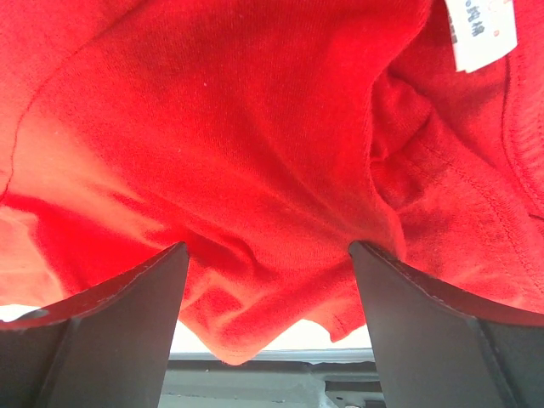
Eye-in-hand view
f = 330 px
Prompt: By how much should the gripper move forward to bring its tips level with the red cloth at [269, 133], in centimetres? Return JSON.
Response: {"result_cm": 0.7}

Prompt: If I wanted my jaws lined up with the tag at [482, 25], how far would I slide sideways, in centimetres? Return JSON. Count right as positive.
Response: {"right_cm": 4.2}

